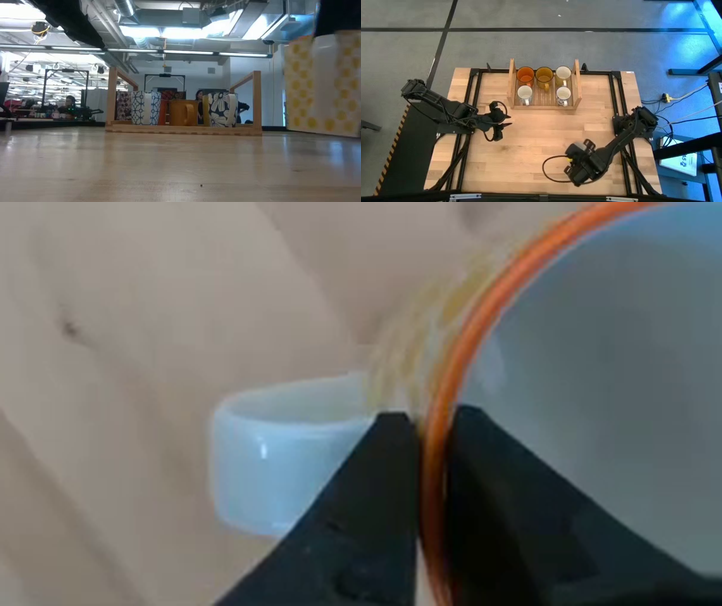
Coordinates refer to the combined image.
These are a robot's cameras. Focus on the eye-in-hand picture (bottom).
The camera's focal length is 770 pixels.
The photo places the handle at x=265, y=454 at a depth of 11.9 cm.
The depth at point x=65, y=454 is 22.7 cm.
The depth at point x=525, y=542 is 6.9 cm.
Given point x=597, y=550 and point x=91, y=473, the farther one from the lens is point x=91, y=473.
Comparing point x=277, y=381 with point x=606, y=423, the object at greater depth is point x=277, y=381.
